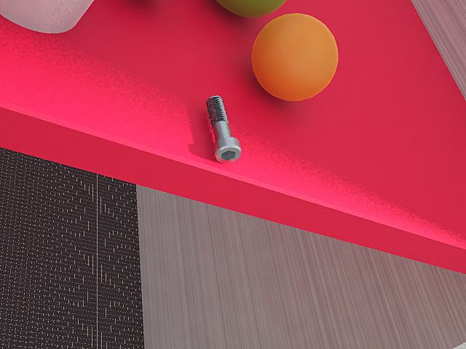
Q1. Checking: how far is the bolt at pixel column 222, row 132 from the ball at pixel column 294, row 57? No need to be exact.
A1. 8 cm

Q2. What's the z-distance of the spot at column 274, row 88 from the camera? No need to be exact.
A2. 38 cm

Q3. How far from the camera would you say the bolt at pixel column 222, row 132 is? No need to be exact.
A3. 33 cm

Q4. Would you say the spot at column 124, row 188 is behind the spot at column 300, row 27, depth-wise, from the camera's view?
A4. yes

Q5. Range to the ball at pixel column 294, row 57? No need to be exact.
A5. 37 cm

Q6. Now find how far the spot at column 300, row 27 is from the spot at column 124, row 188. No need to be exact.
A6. 98 cm

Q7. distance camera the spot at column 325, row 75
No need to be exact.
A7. 38 cm

